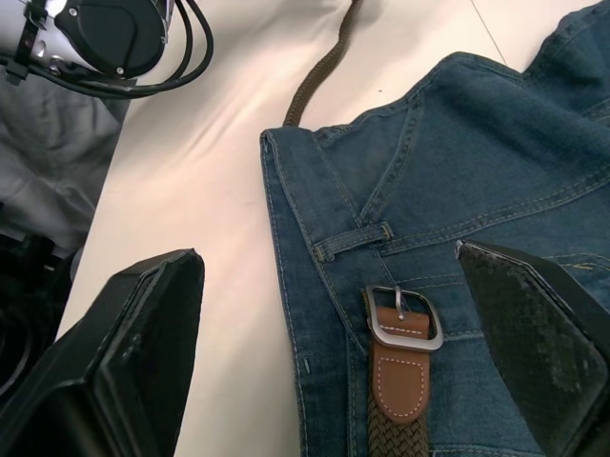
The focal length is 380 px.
Compared to 83 mm, is the silver buckle @ (391, 340) wider?
a. Yes
b. No

b

Depth reading at the silver buckle @ (391, 340)?
a. 385 mm
b. 194 mm
c. 97 mm

b

